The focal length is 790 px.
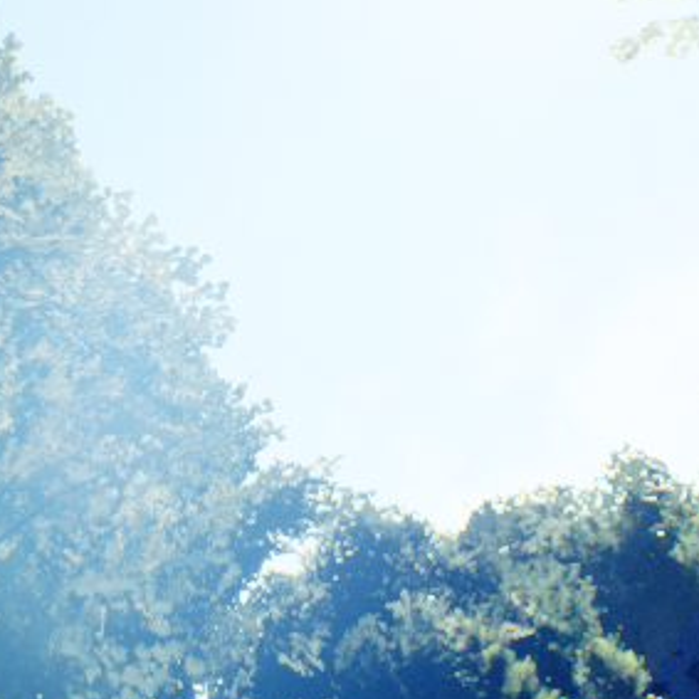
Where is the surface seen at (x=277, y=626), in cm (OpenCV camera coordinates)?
(-428, 1447, 4272)

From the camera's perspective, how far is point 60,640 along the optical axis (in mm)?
17192

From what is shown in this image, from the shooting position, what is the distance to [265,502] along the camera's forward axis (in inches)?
1677

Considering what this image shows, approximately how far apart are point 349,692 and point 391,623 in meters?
7.37

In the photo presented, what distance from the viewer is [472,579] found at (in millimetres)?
67835

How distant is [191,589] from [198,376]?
8.18 meters

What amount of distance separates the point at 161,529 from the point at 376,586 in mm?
51266

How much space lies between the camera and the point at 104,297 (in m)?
22.9

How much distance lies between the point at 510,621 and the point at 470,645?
17041 millimetres

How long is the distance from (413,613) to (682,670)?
15.7 metres

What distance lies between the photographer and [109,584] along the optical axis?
611 inches

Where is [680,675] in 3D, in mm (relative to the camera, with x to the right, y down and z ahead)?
(18519, 18972, 52682)

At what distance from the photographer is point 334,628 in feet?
194

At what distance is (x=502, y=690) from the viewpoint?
47316 mm

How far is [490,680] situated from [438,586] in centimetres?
1676

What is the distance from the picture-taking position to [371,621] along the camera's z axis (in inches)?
2155

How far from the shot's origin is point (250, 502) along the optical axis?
142 ft

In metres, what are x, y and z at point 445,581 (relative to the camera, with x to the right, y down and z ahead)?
(6.40, 17.47, 64.04)
